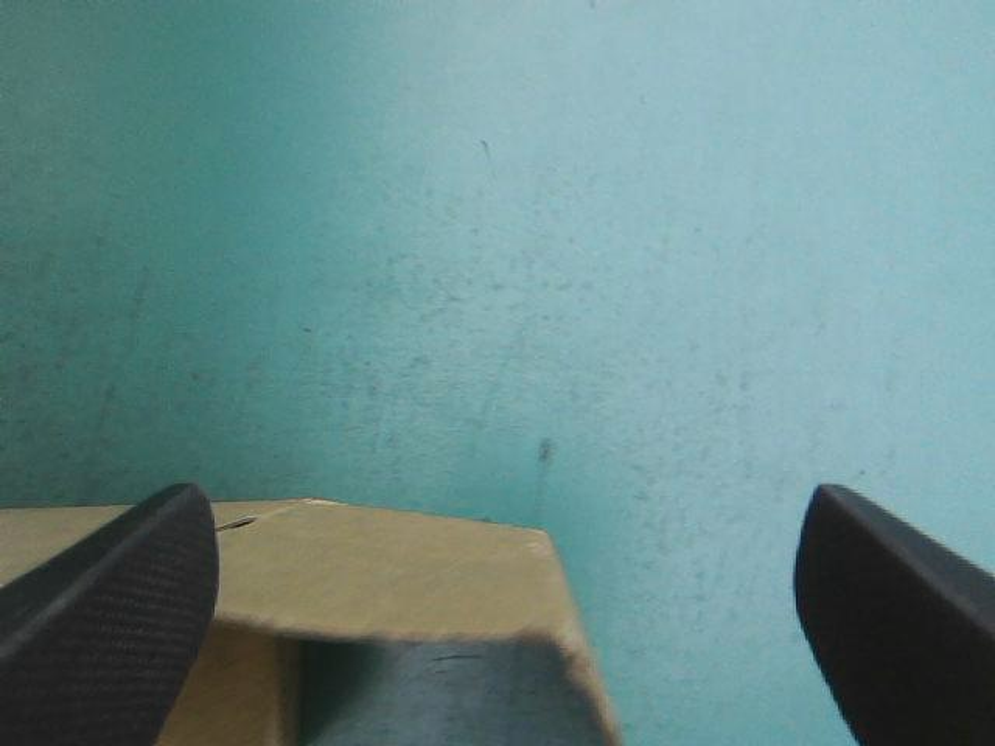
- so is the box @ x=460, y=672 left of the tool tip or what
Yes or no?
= Yes.
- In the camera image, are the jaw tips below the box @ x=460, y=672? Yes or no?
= No.
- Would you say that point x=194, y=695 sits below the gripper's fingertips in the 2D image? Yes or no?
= Yes.
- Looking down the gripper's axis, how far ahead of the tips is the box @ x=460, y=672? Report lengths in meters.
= 0.142
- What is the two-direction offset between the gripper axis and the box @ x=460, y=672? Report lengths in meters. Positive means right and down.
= [-0.016, 0.165]
